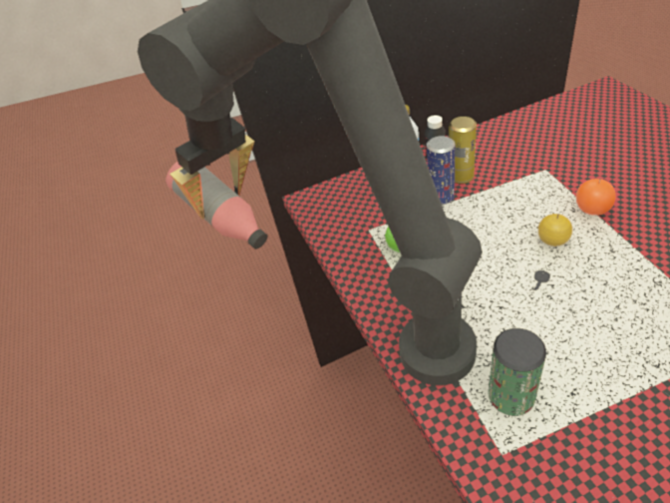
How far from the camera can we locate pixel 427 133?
110.5cm

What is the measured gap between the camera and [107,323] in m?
2.169

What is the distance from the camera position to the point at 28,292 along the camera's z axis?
237.6 centimetres

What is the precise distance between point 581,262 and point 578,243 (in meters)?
0.050

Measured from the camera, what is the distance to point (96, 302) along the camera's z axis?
7.432 feet

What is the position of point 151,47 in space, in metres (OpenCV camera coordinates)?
(-0.198, -0.220, 0.574)

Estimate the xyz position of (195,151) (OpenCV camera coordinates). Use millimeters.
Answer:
(-183, -133, 701)

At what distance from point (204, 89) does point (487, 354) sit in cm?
54.1

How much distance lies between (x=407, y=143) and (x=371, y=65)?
8.9 cm

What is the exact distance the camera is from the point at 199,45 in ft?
1.828

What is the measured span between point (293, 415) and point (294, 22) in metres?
1.483

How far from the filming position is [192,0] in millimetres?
2339

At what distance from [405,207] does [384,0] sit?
2.421ft

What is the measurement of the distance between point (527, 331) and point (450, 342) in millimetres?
114

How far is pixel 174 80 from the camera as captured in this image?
23.23 inches

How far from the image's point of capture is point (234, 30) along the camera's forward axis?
518mm

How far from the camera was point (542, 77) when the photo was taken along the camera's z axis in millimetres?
1425

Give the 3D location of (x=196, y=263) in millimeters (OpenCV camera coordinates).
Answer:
(-609, 56, 2343)
